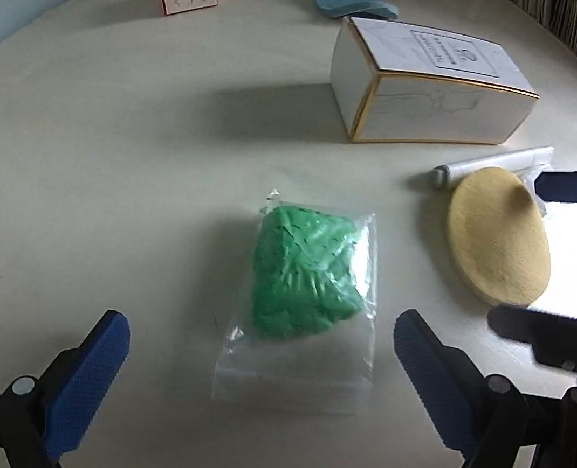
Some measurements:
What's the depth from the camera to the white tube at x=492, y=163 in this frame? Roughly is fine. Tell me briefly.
Maybe 0.16 m.
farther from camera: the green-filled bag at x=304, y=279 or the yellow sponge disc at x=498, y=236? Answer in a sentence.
The yellow sponge disc is the farther one.
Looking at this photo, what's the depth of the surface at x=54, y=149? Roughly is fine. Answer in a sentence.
I'd say 0.15 m.
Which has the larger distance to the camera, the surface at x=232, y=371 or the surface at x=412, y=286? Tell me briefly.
The surface at x=412, y=286, I'd say.
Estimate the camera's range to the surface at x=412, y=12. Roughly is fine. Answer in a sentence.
I'd estimate 0.25 m.
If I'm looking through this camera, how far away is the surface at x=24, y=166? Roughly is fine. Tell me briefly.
0.14 m or so.
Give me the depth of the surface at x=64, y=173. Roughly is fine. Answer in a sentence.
The depth is 0.14 m.
